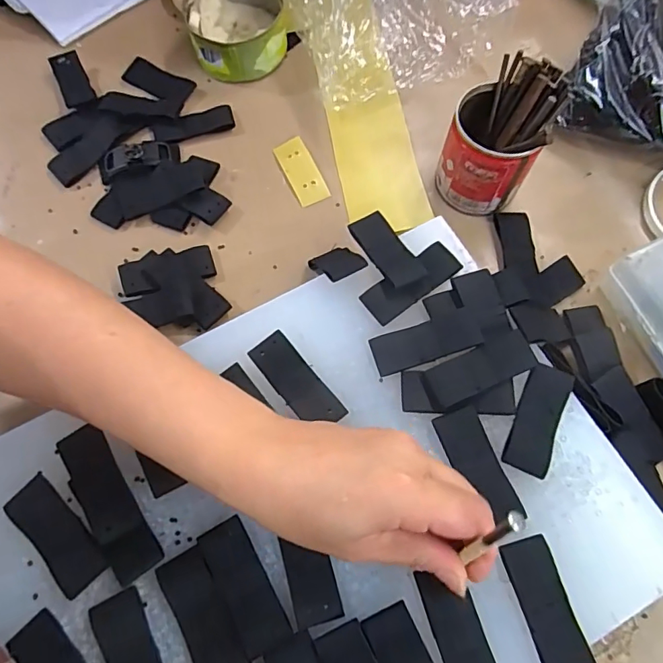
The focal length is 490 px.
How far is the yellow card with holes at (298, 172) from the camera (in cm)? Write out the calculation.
Opposite edges: (285, 142), (317, 203)
Actual size ≈ 5.5 cm
Size in pixels = √((317 - 285)² + (203 - 142)²) = 69 px
Distance from the camera = focal length · actual size / size in pixels = 490 · 5.5 / 69 = 39.1 cm
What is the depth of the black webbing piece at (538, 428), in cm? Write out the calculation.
Opposite edges: (553, 367), (522, 471)
Actual size ≈ 6.5 cm
Size in pixels = √((553 - 522)² + (471 - 367)²) = 109 px
Distance from the camera = focal length · actual size / size in pixels = 490 · 6.5 / 109 = 29.2 cm
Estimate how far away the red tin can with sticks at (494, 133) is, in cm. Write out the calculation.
Opposite edges: (548, 60), (450, 206)
Actual size ≈ 12.6 cm
Size in pixels = √((548 - 450)² + (206 - 60)²) = 176 px
Distance from the camera = focal length · actual size / size in pixels = 490 · 12.6 / 176 = 35.1 cm
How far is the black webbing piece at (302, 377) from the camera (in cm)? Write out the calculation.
Opposite edges: (266, 338), (338, 421)
Actual size ≈ 6.7 cm
Size in pixels = √((338 - 266)² + (421 - 338)²) = 110 px
Distance from the camera = focal length · actual size / size in pixels = 490 · 6.7 / 110 = 29.8 cm
